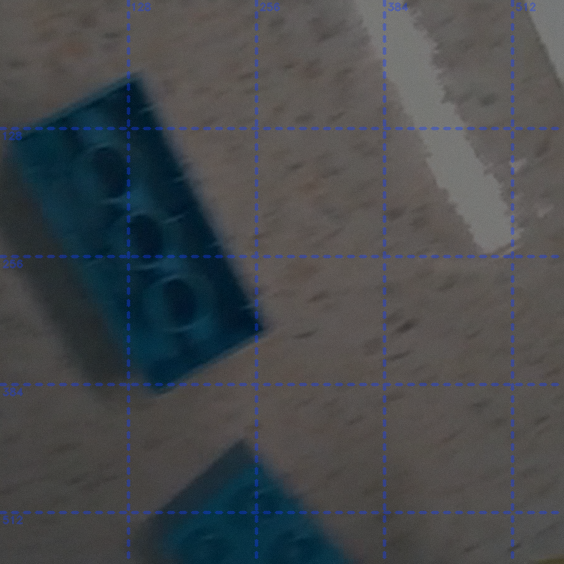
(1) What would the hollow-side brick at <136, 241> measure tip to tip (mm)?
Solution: 63 millimeters
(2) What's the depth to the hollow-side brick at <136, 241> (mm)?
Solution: 216 millimeters
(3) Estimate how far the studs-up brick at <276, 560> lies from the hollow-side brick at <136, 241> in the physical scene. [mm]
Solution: 85 millimeters
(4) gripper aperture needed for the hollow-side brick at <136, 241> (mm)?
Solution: 31 millimeters
